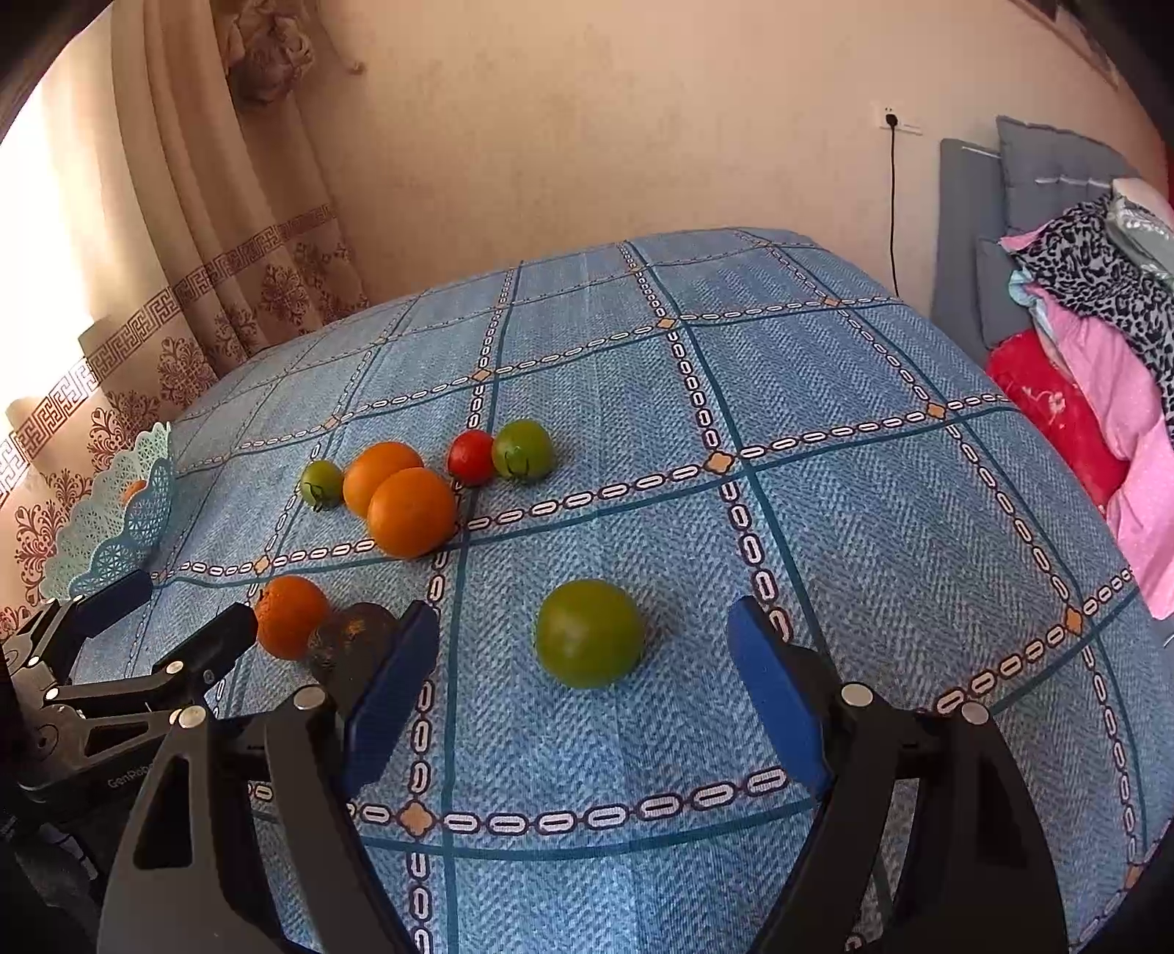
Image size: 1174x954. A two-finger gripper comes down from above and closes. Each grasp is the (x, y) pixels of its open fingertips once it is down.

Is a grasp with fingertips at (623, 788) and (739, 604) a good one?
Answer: No

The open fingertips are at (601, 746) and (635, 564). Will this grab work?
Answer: Yes

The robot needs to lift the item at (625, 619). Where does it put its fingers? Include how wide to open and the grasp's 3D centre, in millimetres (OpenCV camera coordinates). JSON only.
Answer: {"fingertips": [[517, 686], [671, 605]], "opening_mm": 56, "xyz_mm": [4, 52, 138]}

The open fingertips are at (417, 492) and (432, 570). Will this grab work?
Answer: Yes

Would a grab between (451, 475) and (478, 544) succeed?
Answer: No

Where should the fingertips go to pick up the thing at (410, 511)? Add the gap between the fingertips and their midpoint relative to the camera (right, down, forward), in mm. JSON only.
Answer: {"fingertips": [[349, 560], [500, 484]], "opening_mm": 82, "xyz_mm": [-74, 18, 195]}

